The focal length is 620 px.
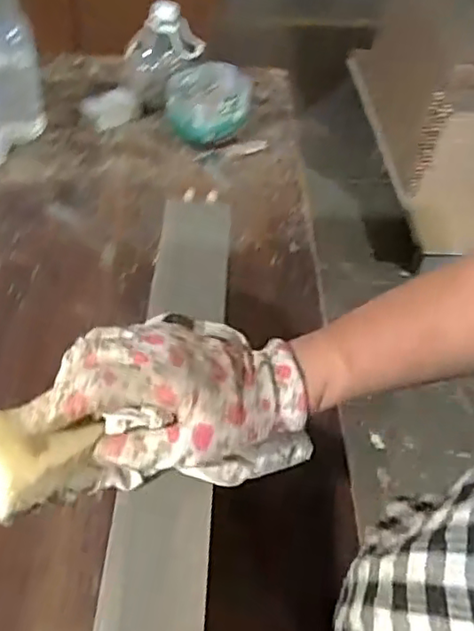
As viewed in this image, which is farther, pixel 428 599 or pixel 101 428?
pixel 101 428

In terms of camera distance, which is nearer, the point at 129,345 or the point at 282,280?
the point at 129,345

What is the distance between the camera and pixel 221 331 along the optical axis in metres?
0.443

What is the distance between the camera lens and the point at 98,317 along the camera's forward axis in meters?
0.599

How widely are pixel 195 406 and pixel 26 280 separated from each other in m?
0.362

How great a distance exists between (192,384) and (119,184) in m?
0.461

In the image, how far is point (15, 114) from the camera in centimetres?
75.2

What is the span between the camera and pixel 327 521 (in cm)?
49.4

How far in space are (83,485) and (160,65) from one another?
2.146ft

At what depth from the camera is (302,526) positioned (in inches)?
19.43

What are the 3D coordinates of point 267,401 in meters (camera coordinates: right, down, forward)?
(0.017, 0.049, 0.353)

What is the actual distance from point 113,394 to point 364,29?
2.751 m

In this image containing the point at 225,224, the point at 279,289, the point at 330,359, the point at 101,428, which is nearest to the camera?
the point at 101,428

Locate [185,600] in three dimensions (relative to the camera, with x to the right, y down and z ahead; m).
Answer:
(-0.028, 0.153, 0.333)

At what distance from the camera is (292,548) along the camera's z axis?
0.491m

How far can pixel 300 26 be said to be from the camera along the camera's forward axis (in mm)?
2631

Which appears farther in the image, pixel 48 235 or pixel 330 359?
pixel 48 235

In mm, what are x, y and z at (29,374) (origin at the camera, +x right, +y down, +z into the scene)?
(-197, 57, 574)

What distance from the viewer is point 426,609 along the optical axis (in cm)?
27.4

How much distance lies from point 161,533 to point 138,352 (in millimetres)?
105

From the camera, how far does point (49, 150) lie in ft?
2.553

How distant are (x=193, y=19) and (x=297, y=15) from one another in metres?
0.498

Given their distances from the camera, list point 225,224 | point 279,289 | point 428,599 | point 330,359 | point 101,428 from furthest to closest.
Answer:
point 279,289 > point 225,224 > point 330,359 > point 101,428 > point 428,599
